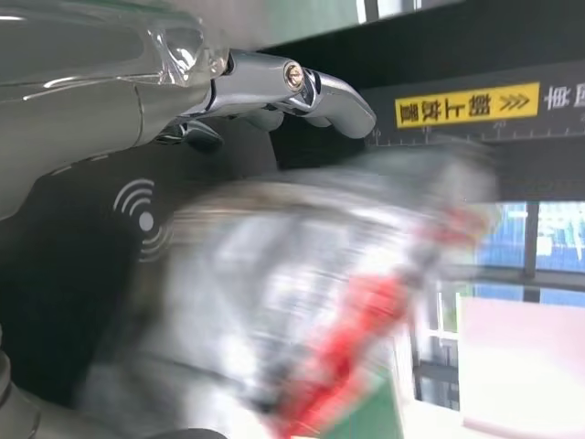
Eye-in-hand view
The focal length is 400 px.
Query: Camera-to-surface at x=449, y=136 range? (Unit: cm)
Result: Roughly 27.7 centimetres.
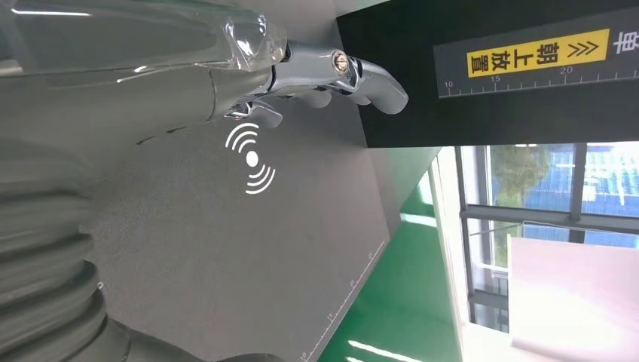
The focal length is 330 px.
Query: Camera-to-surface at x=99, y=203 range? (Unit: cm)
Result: Roughly 15.0 centimetres.
